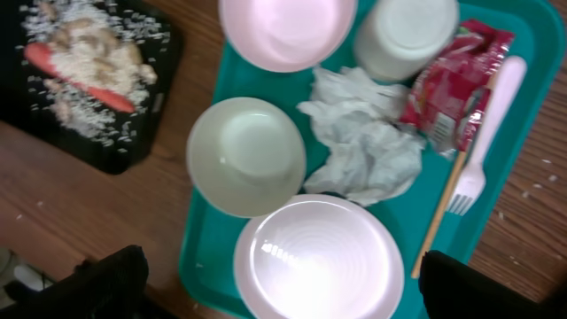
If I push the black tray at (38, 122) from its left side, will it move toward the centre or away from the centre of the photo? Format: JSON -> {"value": "toward the centre"}
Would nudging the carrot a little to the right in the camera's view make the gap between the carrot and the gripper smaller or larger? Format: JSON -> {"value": "smaller"}
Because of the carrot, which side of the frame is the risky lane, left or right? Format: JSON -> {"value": "left"}
